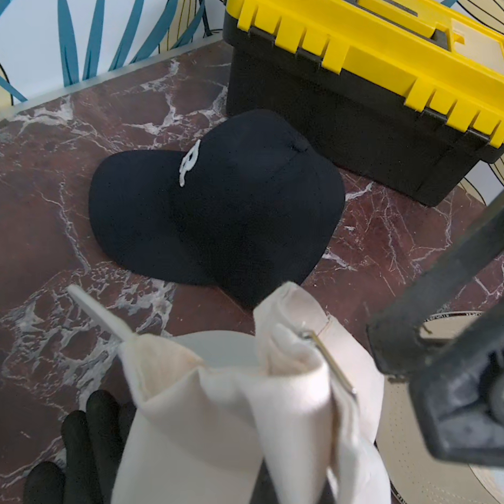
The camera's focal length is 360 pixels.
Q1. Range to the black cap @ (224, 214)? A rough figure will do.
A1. 0.31 metres

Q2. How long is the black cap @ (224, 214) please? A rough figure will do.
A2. 0.23 metres

